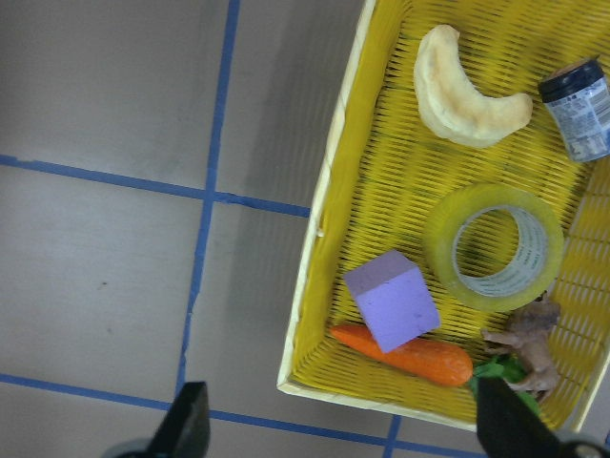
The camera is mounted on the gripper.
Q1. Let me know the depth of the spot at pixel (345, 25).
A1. around 0.399 m

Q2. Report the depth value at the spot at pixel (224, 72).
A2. around 0.408 m

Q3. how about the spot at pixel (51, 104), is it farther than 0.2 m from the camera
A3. yep

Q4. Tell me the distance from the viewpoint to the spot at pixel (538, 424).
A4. around 0.114 m

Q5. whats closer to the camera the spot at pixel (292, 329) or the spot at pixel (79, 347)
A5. the spot at pixel (292, 329)

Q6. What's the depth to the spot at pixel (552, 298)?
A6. around 0.442 m

